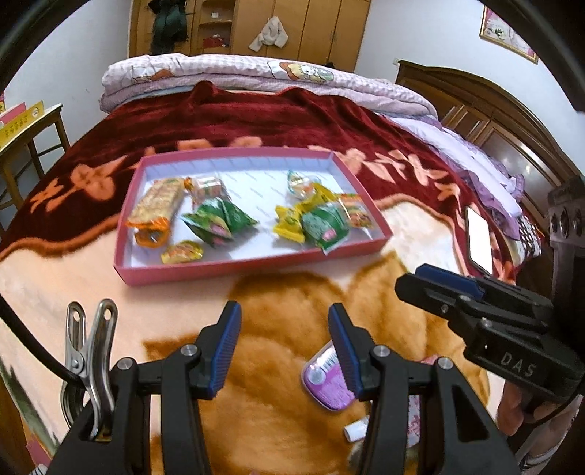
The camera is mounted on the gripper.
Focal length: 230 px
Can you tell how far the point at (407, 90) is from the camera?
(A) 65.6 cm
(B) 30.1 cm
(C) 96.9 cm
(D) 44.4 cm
C
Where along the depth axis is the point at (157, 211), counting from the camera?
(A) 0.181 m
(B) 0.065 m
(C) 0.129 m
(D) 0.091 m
A
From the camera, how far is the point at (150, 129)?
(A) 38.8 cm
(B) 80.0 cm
A
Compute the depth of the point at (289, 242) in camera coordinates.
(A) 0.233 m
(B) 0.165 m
A
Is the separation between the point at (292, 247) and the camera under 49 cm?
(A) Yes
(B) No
A
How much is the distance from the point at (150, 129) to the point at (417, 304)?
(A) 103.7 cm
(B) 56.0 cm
B
